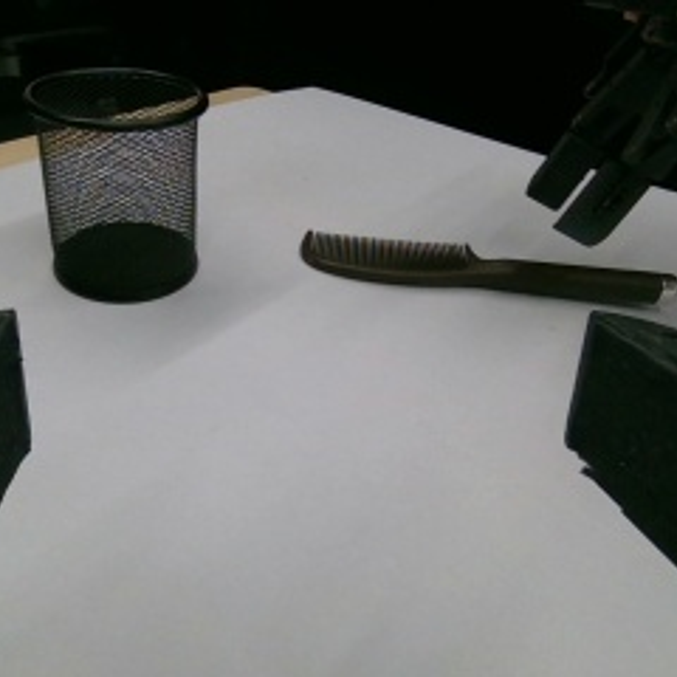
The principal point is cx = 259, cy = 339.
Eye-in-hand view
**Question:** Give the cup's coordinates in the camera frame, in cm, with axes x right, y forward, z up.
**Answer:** (-6.5, 29.0, 7.4)

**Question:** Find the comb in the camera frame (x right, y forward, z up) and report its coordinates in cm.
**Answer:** (11.5, 37.2, 4.6)

